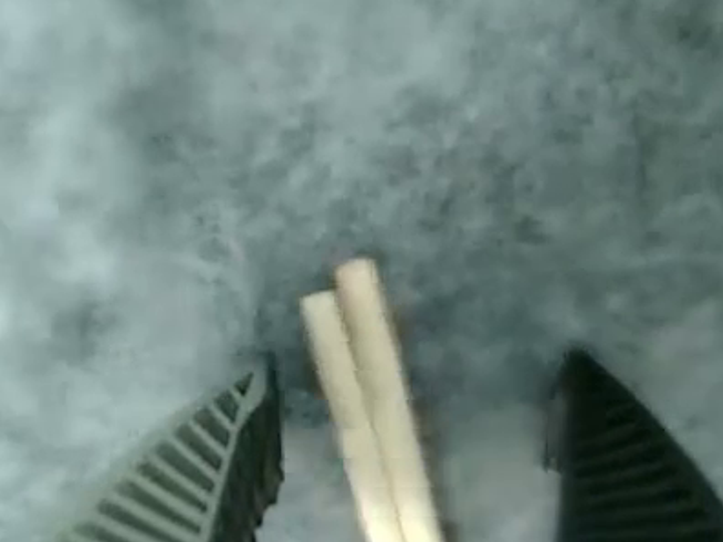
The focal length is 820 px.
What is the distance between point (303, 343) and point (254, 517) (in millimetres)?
24

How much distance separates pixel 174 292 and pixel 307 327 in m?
0.018

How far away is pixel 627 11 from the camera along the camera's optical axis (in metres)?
0.097

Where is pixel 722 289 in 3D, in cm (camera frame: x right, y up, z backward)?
(4.9, -0.2, -11.2)

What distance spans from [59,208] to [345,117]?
1.49 inches

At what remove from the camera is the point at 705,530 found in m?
0.088

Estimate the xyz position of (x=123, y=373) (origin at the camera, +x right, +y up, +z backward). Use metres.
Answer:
(-0.033, -0.014, -0.115)

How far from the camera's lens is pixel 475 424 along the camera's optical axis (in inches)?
4.70

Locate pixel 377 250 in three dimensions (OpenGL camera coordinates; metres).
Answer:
(0.002, 0.003, -0.108)

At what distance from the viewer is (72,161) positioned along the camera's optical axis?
0.102 m

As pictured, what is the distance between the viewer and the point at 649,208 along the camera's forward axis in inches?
4.20

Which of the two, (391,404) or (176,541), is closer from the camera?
(176,541)

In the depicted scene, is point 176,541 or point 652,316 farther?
point 652,316

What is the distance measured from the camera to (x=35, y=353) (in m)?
0.113

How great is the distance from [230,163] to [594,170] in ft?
0.150

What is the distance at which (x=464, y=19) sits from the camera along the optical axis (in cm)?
9.7

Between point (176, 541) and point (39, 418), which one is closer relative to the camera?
point (176, 541)

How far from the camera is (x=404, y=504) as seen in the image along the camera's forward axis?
0.388 ft

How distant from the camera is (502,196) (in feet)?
0.346
